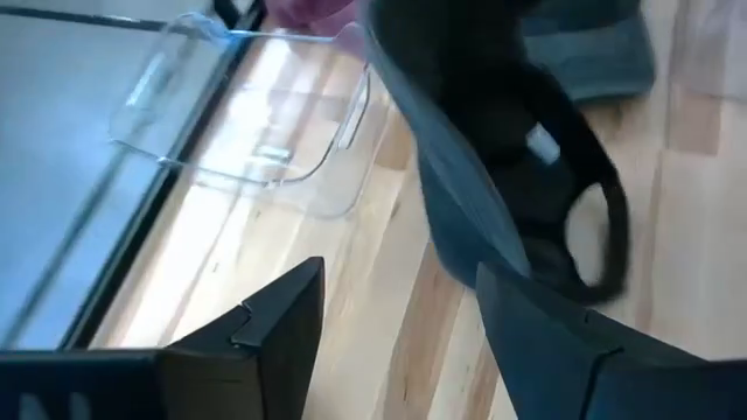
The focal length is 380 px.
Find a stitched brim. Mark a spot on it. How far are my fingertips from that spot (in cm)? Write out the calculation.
Where the fingertips would meet: pixel (411, 279), depth ≈ 11.0 cm
Stitched brim: pixel (598, 60), depth ≈ 34.7 cm
Ahead = object depth - fingertip depth = 34.7 - 11.0 = 23.7 cm
Right of the fingertips ≈ 19.6 cm
Down from the fingertips ≈ -16.1 cm
Distance = sqrt(ahead^2 + right^2 + down^2) = sqrt(23.7^2 + 19.6^2 + (-16.1)^2) = 34.7 cm
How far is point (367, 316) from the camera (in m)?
0.349
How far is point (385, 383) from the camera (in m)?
0.324
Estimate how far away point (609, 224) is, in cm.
32.7
